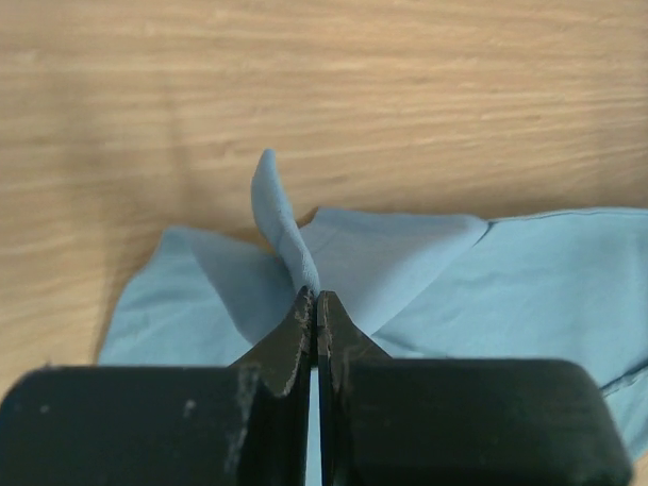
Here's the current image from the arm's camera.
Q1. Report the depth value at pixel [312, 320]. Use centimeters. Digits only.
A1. 11.6

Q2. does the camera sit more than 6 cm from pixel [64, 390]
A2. No.

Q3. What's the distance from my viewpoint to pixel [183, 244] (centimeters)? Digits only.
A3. 26.6

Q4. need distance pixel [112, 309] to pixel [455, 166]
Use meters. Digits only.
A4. 0.295

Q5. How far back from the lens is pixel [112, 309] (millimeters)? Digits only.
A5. 252

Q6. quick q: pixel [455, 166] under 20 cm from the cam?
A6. No.

